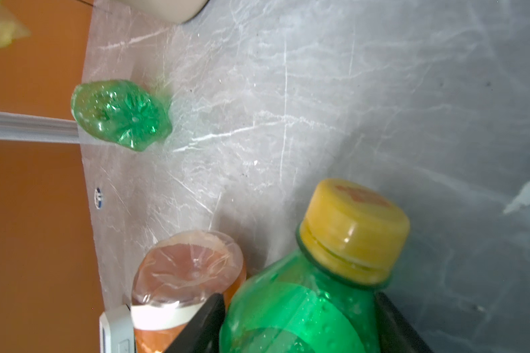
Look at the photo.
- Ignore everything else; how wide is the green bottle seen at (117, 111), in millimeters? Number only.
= 51
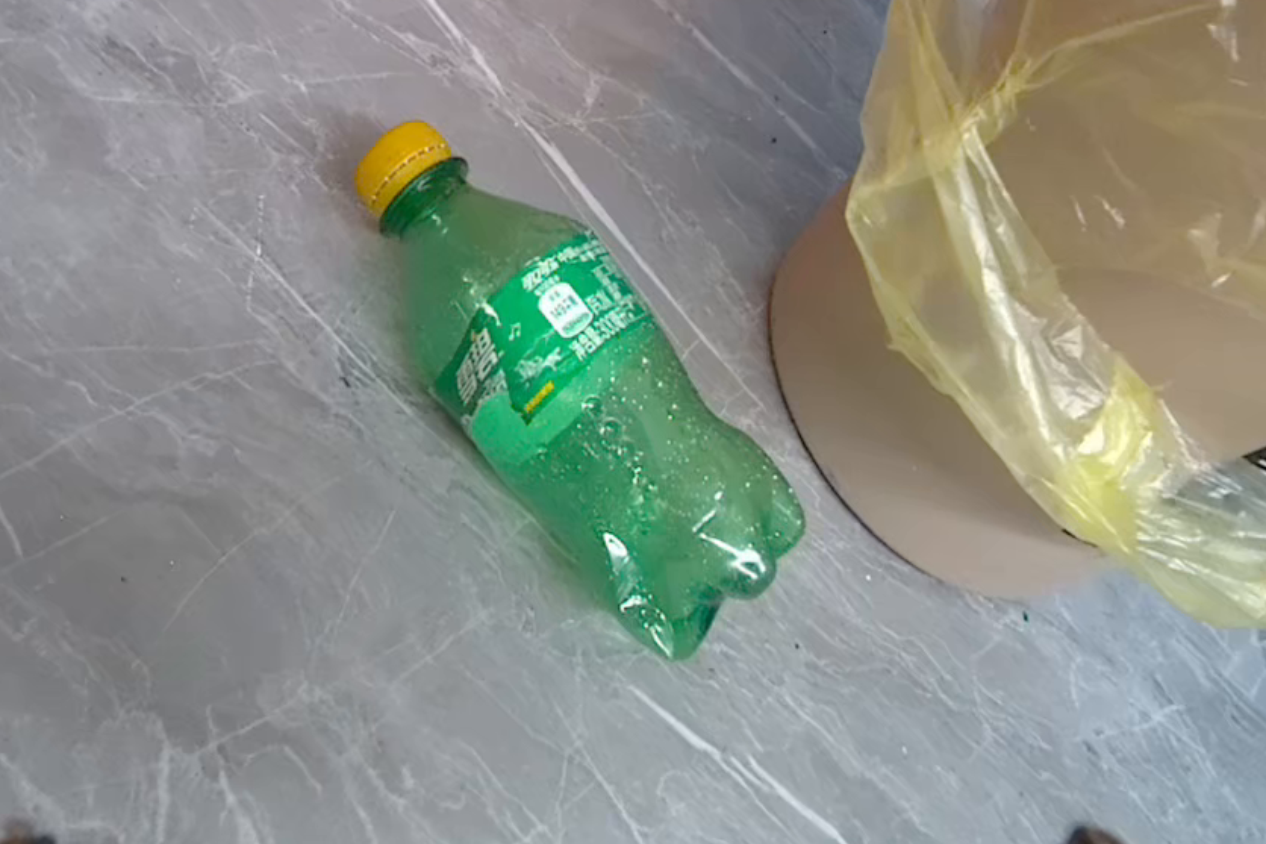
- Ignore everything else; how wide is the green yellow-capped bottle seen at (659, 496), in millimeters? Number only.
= 59
